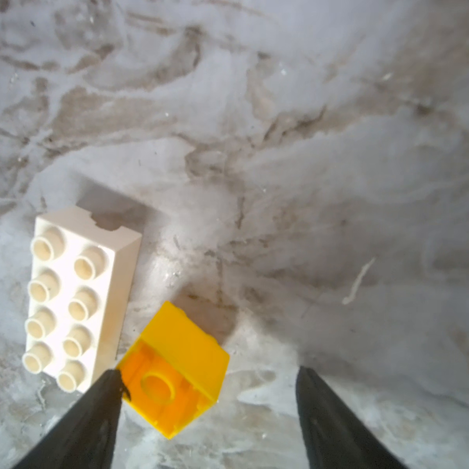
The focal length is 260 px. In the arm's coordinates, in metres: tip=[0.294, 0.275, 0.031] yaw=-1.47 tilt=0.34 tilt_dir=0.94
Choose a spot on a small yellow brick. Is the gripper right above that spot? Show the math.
Small yellow brick: pixel (181, 352)
Where the gripper would land: (212, 382)
Gap right in the image: about -0.011 m
Gap up in the image: about 0.011 m
Image right, in the arm's axes = (cos(yaw), sin(yaw)) = (cos(-1.47), sin(-1.47)) = (0.101, -0.995)
Image up, in the arm's axes = (-sin(yaw), cos(yaw)) = (0.995, 0.101)
Move = gap right * image right + gap up * image up = -0.011 * (0.101, -0.995) + 0.011 * (0.995, 0.101) = (0.010, 0.012) m
New position = tip + move = (0.294, 0.275) + (0.010, 0.012) = (0.304, 0.287) m
Length of the move = sqrt(0.010^2 + 0.012^2) = 0.016 m
Lined up (within 0.02 m)? 0.016 < 0.02, so yes
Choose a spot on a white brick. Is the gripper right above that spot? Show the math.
White brick: pixel (76, 299)
Where the gripper would land: (212, 382)
Gap right in the image: about -0.046 m
Gap up in the image: about 0.029 m
Image right, in the arm's axes = (cos(yaw), sin(yaw)) = (cos(-1.47), sin(-1.47)) = (0.101, -0.995)
Image up, in the arm's axes = (-sin(yaw), cos(yaw)) = (0.995, 0.101)
Move = gap right * image right + gap up * image up = -0.046 * (0.101, -0.995) + 0.029 * (0.995, 0.101) = (0.024, 0.049) m
New position = tip + move = (0.294, 0.275) + (0.024, 0.049) = (0.318, 0.324) m
Length of the move = sqrt(0.024^2 + 0.049^2) = 0.055 m
Lined up (within 0.02 m)? 0.055 >= 0.02, so no
